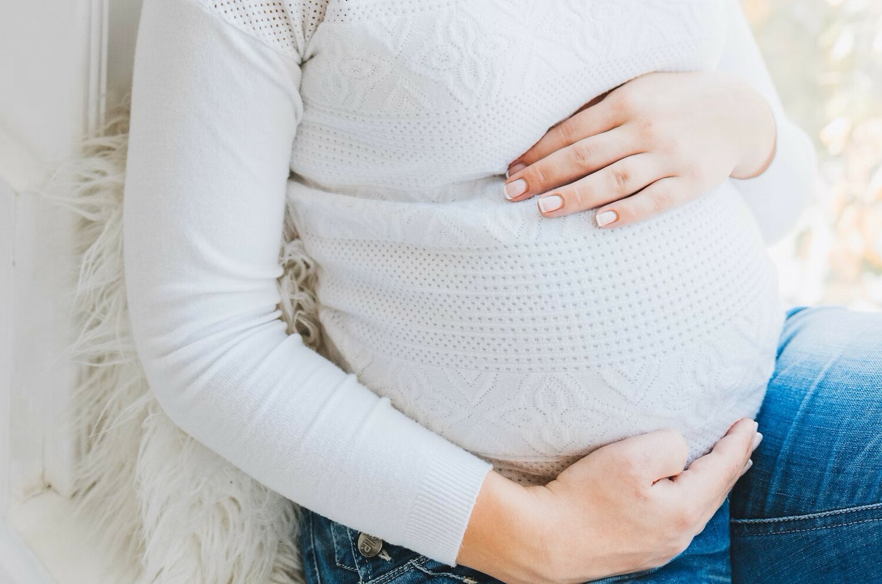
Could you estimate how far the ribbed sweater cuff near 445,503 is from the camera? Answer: approximately 58.0 cm
